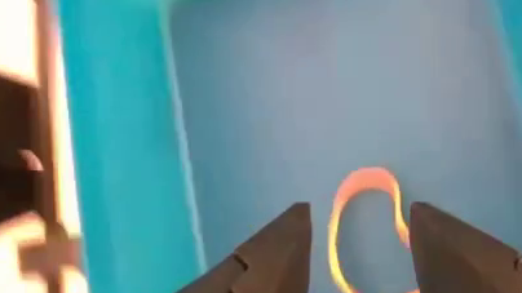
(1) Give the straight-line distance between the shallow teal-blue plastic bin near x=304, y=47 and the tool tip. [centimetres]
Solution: approx 12.5 cm
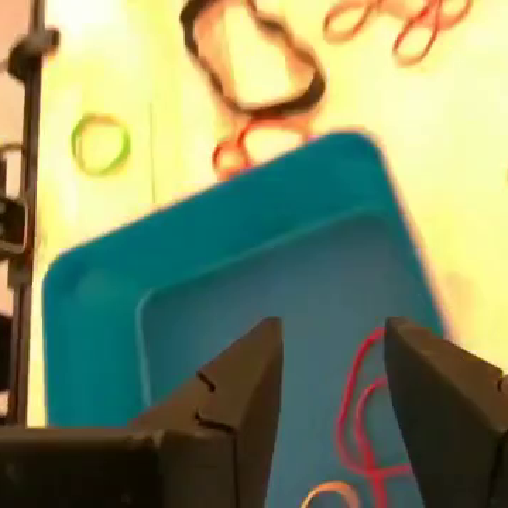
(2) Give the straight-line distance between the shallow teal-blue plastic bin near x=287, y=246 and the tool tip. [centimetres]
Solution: approx 15.8 cm
